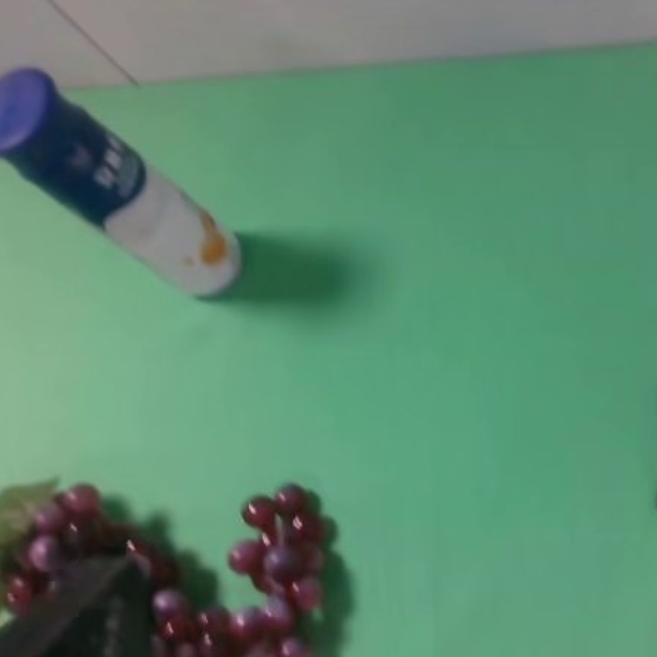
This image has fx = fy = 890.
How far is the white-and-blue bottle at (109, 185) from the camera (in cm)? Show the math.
Real size ≈ 4.4 cm
Opposite edges: (86, 220), (133, 152)
Size in pixels = √((133 − 86)² + (220 − 152)²) = 83 px
Distance from the camera = focal length × real size / size in pixels = 890 × 4.4 / 83 = 47.2 cm
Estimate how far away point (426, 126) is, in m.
0.576
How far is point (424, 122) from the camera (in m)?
0.577
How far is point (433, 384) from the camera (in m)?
0.502
